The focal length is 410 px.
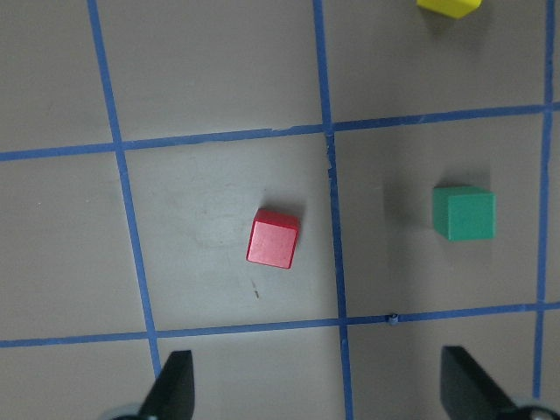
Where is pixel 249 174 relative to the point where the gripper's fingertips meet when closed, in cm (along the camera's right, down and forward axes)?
(-5.0, -10.0, 30.6)

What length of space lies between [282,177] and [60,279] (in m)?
0.300

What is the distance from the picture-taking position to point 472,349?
0.507 metres

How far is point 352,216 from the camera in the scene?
18.69 inches

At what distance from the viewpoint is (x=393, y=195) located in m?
0.468

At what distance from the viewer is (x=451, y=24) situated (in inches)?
16.85

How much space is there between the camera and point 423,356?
51.1 centimetres

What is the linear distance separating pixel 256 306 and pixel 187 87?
0.884ft

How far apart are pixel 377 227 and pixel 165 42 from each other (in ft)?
1.030

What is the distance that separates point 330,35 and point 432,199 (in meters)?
0.215

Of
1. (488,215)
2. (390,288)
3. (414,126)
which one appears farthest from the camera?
(390,288)

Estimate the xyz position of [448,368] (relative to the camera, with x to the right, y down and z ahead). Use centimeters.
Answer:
(5.6, 5.3, 13.8)

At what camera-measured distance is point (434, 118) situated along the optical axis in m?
0.448

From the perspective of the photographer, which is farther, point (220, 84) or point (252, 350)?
point (252, 350)

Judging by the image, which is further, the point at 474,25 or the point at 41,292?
the point at 41,292

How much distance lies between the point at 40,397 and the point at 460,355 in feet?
1.922

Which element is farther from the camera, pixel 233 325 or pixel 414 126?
pixel 233 325

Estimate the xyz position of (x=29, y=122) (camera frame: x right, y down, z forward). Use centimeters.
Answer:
(-28.6, -10.0, 45.7)

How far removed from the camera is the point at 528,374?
1.684 feet

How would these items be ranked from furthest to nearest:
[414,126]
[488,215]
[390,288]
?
[390,288] > [414,126] > [488,215]

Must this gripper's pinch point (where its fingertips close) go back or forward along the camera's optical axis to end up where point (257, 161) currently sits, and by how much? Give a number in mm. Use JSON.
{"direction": "forward", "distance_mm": 303}

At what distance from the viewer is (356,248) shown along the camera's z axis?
0.483 metres

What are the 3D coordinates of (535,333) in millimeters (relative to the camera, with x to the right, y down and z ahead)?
(314, 152, 501)

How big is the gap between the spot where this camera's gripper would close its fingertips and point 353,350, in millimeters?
378

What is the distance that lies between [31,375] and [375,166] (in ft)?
1.684

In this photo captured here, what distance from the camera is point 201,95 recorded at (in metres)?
0.448

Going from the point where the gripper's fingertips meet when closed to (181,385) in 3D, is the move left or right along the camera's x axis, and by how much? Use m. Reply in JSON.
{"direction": "left", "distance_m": 0.045}
